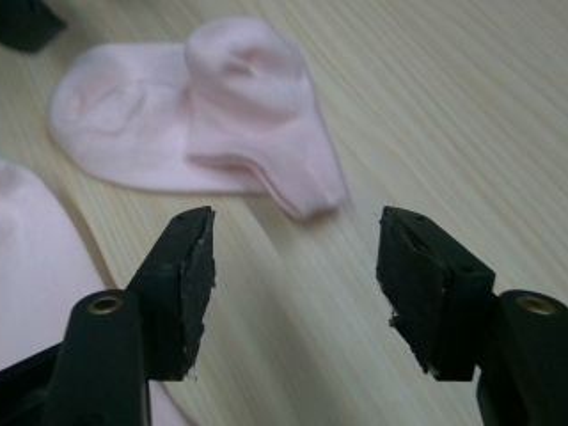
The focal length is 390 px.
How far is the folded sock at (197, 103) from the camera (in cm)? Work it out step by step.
Physical size ≈ 12.5 cm
Endpoints: (62, 78), (322, 126)
Size in pixels = √((322 - 62)² + (126 - 78)²) = 264 px
Distance from the camera = focal length · physical size / size in pixels = 390 · 12.5 / 264 = 18.5 cm
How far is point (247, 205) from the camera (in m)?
0.17
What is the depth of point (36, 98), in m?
0.18
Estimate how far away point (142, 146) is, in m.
0.17
